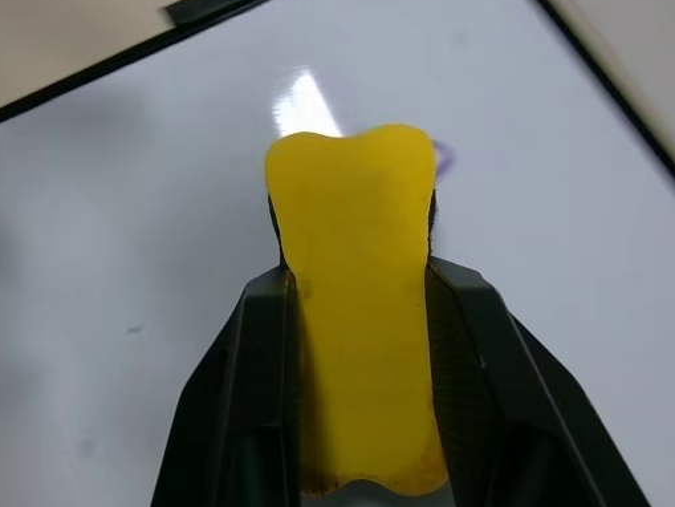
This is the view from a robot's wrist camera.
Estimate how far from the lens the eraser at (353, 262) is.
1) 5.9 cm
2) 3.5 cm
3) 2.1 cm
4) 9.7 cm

4

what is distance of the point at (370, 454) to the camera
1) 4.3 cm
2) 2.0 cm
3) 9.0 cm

3

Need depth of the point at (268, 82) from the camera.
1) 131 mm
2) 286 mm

1

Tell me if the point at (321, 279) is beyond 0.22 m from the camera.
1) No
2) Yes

1

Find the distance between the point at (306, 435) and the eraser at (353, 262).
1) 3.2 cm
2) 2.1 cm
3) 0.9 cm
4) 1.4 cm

1

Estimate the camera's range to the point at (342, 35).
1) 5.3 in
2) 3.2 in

1

